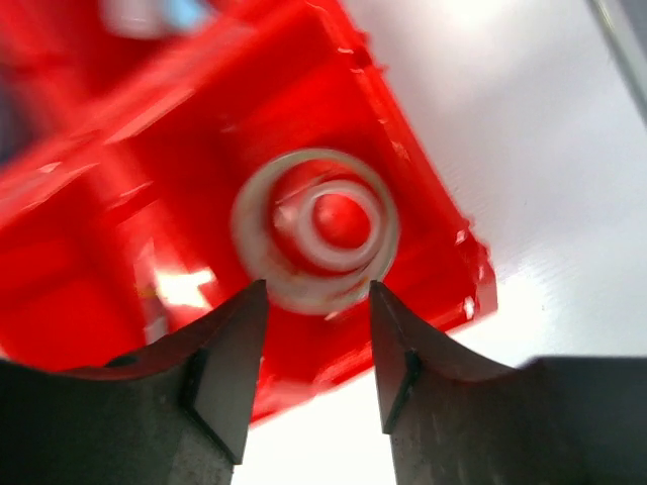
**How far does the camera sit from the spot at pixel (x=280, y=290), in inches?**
Looks like 8.9 in.

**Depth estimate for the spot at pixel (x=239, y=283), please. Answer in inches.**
Roughly 8.2 in from the viewpoint.

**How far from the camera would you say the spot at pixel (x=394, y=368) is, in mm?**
88 mm or so.

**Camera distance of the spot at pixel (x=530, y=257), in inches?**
Approximately 9.7 in.

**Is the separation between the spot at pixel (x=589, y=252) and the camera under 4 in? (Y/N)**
N.

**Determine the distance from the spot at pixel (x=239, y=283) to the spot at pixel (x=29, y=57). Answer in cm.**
13.9 cm or so.

